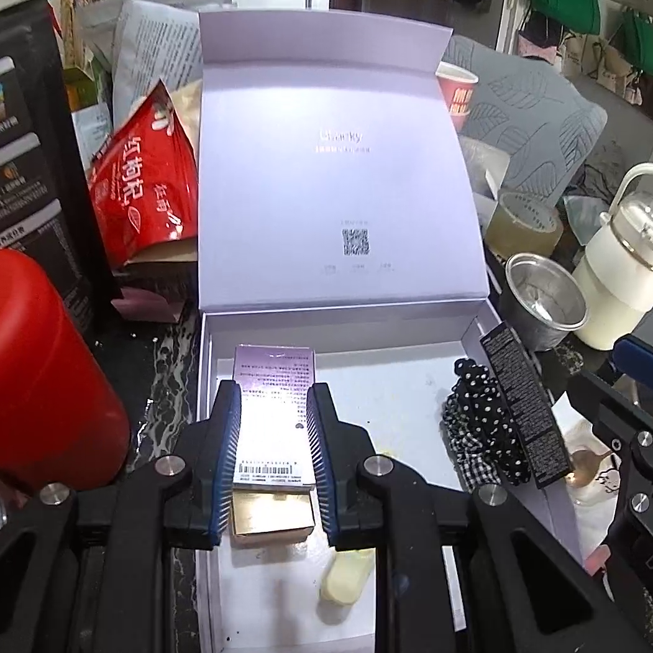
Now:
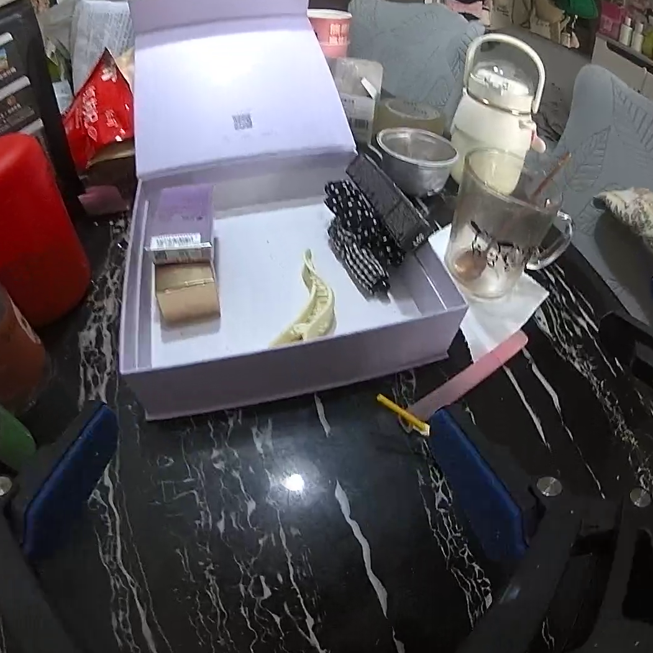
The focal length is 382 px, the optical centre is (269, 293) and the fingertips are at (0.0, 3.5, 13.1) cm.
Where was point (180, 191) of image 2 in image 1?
[264, 350]
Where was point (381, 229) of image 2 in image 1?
[517, 451]
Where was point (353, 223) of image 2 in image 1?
[485, 432]
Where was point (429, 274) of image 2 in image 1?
[551, 508]
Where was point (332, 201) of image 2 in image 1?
[463, 395]
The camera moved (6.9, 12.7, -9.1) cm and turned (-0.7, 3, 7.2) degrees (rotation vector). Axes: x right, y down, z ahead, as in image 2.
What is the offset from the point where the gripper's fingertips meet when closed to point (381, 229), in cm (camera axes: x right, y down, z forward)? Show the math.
Same point in image 1: (517, 451)
Lens distortion: too large to triangulate
Depth by eye ≈ 29.0 cm
Right of the camera ≈ 8.8 cm
Down from the camera ≈ -5.1 cm
From the fingertips = (right, down, depth) − fingertips = (8.8, -5.1, 29.0) − (0.0, 3.5, 13.1) = (8.8, -8.6, 15.9) cm
Would the fingertips close on that exact spot? no
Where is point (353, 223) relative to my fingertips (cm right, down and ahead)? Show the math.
Same point in image 1: (485, 432)
Lens distortion: too large to triangulate
Depth by eye ≈ 30.5 cm
Right of the camera ≈ 6.9 cm
Down from the camera ≈ -5.7 cm
From the fingertips = (right, down, depth) − fingertips = (6.9, -5.7, 30.5) − (0.0, 3.5, 13.1) = (6.9, -9.2, 17.4) cm
Would the fingertips close on that exact spot? no
